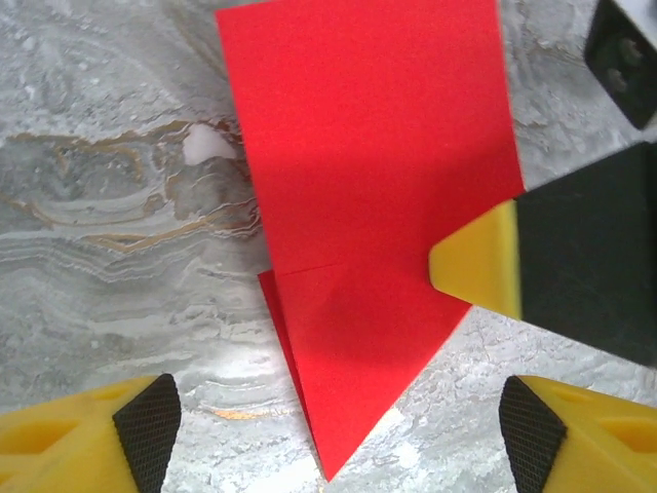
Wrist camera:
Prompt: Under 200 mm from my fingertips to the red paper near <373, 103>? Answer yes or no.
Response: Yes.

